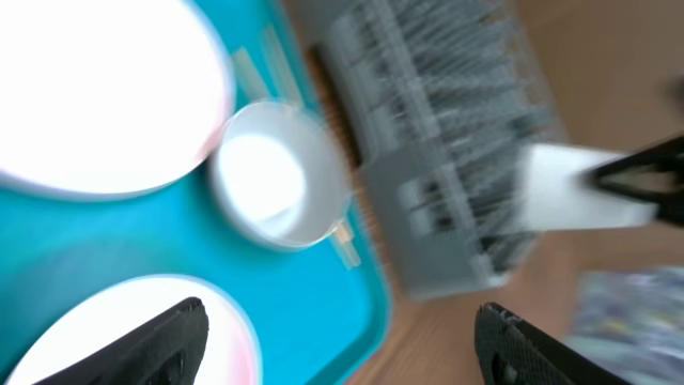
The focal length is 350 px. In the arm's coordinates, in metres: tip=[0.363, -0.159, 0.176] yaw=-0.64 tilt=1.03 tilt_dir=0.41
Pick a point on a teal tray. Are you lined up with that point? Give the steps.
Teal tray: at (77, 246)
Spot straight below the gripper: (158, 322)
Gap right in the picture ≈ -0.054 m
Gap up in the picture ≈ 0.043 m
Picture right, in the arm's axes = (cos(yaw), sin(yaw)) = (cos(-0.64), sin(-0.64)) = (0.802, -0.597)
Picture up, in the arm's axes = (-sin(yaw), cos(yaw)) = (0.597, 0.802)
Move = gap right * picture right + gap up * picture up = -0.054 * (0.802, -0.597) + 0.043 * (0.597, 0.802) = (-0.018, 0.067) m
Goal = tip + move = (0.363, -0.159) + (-0.018, 0.067) = (0.345, -0.092) m
Length of the move = sqrt((-0.018)^2 + 0.067^2) = 0.069 m
Lined up (within 0.02 m)? 0.069 >= 0.02, so no
